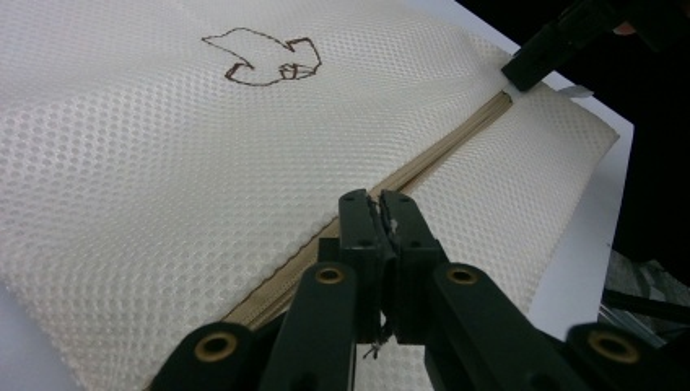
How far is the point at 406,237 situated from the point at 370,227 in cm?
1.0

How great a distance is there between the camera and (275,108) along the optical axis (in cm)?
20.0

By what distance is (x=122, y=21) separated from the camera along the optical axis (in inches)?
8.15

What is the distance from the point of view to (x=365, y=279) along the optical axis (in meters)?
0.080

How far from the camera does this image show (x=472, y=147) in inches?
7.98

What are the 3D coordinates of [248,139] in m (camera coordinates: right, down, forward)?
(-0.050, -0.029, 0.182)

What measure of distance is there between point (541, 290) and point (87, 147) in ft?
0.843

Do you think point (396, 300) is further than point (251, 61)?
No

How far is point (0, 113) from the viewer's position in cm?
14.5

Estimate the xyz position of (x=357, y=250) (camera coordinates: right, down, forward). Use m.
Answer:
(0.003, 0.012, 0.079)

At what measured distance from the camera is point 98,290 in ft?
0.322

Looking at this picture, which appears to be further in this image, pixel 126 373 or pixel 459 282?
pixel 126 373

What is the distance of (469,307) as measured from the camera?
0.200 feet

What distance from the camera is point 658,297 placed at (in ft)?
3.562

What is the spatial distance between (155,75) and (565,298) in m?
0.276

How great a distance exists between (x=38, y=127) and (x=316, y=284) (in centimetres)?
15.8

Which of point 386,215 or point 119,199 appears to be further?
point 119,199

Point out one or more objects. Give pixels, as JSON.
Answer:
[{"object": "tan zipper", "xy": [454, 139]}]
